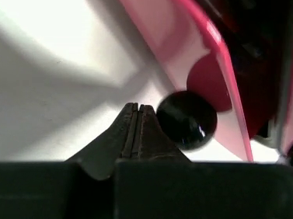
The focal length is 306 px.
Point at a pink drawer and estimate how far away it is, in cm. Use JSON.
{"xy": [164, 11], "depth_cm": 9.5}
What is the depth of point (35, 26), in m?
0.110
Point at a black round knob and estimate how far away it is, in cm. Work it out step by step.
Location: (186, 119)
Endpoints: (166, 97), (209, 140)
Size in the image = √((209 − 166)² + (140 − 97)²) = 61 px
True size ≈ 2.6 cm
Depth = focal length × true size ÷ size in the image = 306 × 2.6 ÷ 61 = 13.0 cm
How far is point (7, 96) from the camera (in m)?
0.117
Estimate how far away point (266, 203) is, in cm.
3.1
